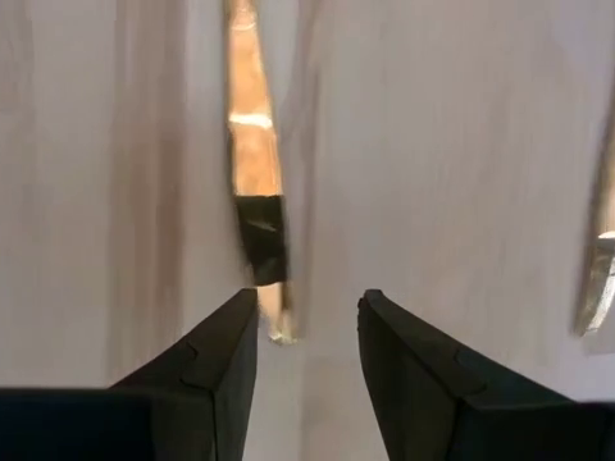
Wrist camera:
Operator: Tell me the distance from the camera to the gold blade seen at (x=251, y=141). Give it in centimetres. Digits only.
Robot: 14.4
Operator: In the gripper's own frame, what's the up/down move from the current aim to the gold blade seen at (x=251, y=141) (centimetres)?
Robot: 3.5 up
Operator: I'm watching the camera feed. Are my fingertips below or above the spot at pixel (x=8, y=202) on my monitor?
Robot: below
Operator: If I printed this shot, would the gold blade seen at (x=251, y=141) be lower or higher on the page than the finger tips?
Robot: higher
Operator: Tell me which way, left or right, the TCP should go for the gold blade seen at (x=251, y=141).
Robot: left
